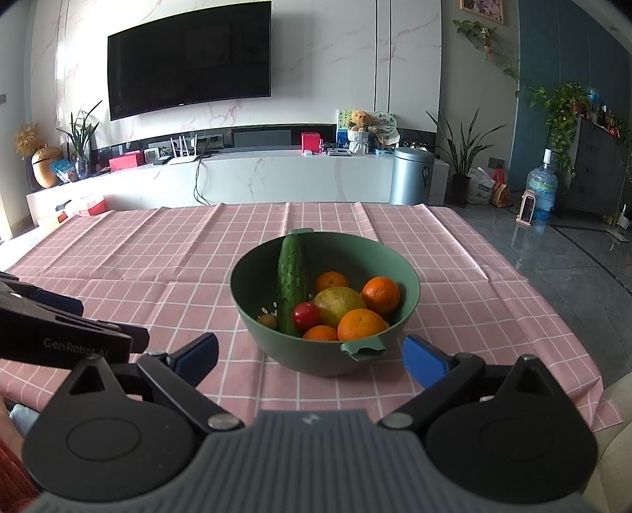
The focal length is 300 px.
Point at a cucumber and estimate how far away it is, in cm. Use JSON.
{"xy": [292, 276], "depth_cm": 32.2}
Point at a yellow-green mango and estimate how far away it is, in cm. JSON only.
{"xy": [340, 304], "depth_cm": 29.1}
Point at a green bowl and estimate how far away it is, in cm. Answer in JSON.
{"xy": [332, 361], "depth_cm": 24.0}
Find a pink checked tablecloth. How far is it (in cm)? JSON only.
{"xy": [158, 268], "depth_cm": 44.8}
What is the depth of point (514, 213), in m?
1.888
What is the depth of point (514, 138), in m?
1.868
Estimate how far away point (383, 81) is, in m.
1.685
